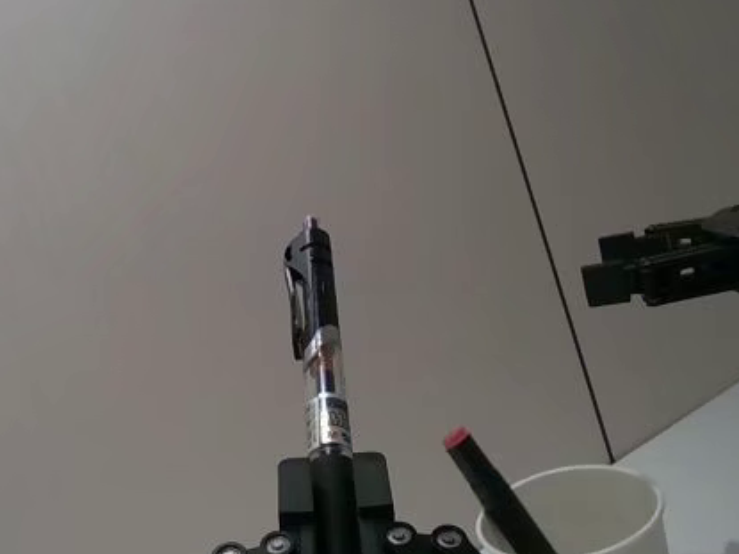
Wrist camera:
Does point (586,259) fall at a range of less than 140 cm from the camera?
yes
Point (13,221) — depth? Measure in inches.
15.7 in
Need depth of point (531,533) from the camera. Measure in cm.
36.8 cm
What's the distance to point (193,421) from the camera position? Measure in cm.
45.1 cm
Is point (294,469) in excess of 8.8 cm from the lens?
yes
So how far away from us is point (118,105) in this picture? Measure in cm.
43.1 cm
